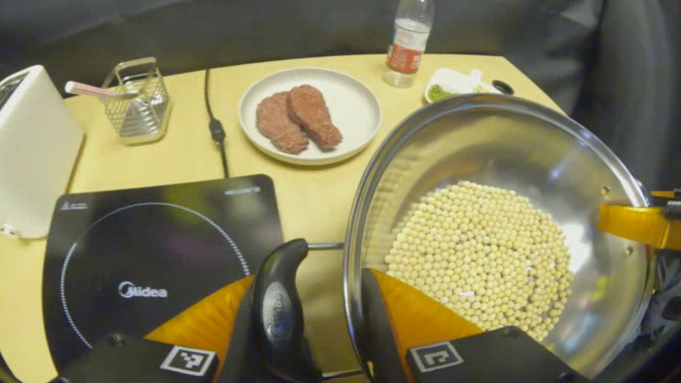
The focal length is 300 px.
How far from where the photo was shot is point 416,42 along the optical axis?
1.407 ft

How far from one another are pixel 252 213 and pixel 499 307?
0.828 feet

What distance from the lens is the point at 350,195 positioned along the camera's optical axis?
374 millimetres

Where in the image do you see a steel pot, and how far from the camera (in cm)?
(480, 135), 22.9 cm

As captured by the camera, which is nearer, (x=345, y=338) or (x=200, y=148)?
(x=345, y=338)

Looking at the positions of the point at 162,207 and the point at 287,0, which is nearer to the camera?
the point at 162,207

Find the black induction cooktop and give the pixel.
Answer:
(153, 262)

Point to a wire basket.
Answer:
(137, 101)

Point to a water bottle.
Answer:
(409,34)

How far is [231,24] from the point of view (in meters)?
0.426

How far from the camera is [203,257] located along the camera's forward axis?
24.7 centimetres

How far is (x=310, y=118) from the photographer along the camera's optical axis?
0.407 m

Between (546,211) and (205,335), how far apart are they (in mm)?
307

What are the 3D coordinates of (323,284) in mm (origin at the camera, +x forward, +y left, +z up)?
(293, 15, -112)

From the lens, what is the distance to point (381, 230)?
203 millimetres

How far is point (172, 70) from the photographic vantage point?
0.467 meters

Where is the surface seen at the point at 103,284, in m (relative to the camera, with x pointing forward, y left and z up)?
(0.204, 0.226, -0.119)

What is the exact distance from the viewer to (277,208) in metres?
0.292

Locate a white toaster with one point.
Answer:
(13, 149)

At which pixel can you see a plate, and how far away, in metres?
(358, 94), 0.469 metres

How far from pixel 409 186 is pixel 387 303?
0.121 m

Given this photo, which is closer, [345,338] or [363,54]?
[345,338]

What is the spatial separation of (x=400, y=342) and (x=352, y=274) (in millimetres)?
48
